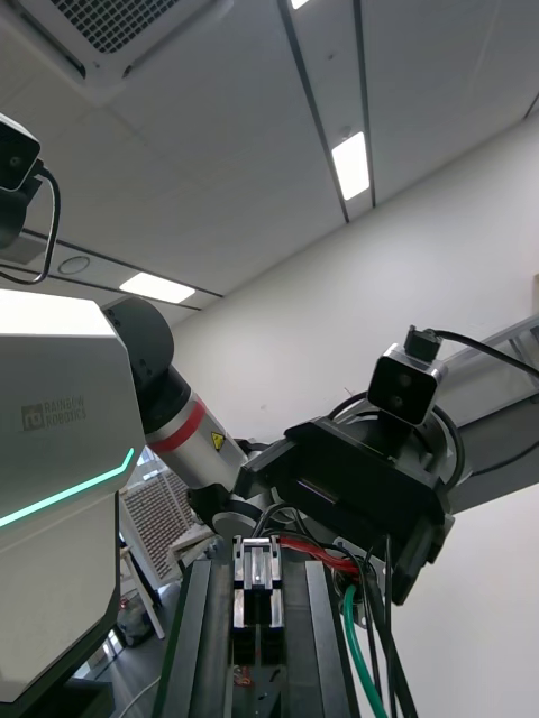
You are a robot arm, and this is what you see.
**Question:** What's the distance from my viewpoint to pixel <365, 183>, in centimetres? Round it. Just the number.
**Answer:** 447

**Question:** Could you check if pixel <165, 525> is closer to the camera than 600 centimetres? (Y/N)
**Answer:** Y.

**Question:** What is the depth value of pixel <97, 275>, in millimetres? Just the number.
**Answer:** 4000

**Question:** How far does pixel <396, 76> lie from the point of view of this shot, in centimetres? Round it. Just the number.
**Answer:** 306

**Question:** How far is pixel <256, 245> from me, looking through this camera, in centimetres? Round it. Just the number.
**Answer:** 480

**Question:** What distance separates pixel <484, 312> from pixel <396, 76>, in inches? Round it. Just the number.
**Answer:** 104

